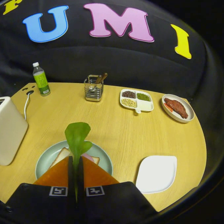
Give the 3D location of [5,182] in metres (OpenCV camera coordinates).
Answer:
(-0.282, 0.251, 0.125)

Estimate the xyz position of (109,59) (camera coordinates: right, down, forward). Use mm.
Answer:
(11, -337, 550)

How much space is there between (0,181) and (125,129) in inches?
18.77

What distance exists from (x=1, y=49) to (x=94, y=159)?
107.7cm

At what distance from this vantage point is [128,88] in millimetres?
621

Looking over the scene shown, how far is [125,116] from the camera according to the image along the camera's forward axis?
43.6 centimetres

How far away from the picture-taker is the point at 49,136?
30.6 centimetres

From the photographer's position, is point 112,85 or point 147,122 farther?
point 112,85

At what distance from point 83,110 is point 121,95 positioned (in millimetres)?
200

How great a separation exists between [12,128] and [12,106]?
0.254ft

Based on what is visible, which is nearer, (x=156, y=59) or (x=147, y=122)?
(x=147, y=122)

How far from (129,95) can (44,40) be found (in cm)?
61.7

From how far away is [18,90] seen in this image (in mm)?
678

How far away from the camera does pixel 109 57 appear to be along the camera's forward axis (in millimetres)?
541

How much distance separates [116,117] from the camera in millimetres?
425

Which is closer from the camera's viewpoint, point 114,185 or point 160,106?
point 114,185

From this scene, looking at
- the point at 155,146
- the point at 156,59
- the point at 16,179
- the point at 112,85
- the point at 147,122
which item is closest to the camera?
the point at 16,179

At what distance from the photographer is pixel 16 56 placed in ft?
1.508

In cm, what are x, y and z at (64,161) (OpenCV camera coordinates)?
(-5.5, 7.2, 11.3)

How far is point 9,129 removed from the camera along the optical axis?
0.198 meters

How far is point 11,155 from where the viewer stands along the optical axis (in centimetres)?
19.0

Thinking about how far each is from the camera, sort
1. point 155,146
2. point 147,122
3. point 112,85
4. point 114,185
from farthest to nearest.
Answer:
point 112,85 → point 147,122 → point 155,146 → point 114,185

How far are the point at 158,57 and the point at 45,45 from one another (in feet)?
2.239
